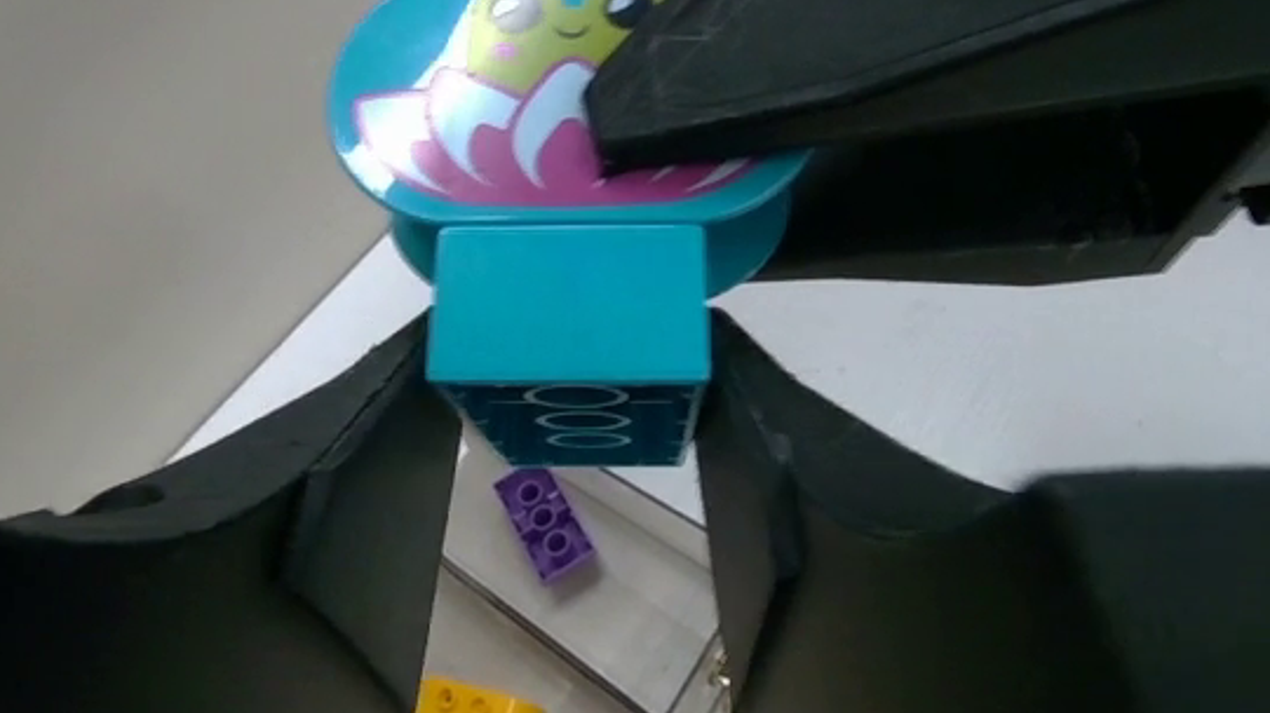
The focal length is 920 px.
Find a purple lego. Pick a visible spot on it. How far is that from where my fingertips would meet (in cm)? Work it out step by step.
Where the fingertips would meet: pixel (569, 324), depth ≈ 14.9 cm
Purple lego: pixel (548, 528), depth ≈ 46.1 cm
Forward = object depth − fingertip depth = 46.1 − 14.9 = 31.2 cm
Right of the fingertips ≈ -2.3 cm
Down from the fingertips ≈ 13.7 cm
Straight-line distance = √(forward² + right² + down²) = √(31.2² + (-2.3)² + 13.7²) = 34.2 cm
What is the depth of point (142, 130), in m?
0.48
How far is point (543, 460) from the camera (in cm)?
15.5
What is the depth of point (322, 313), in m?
0.61
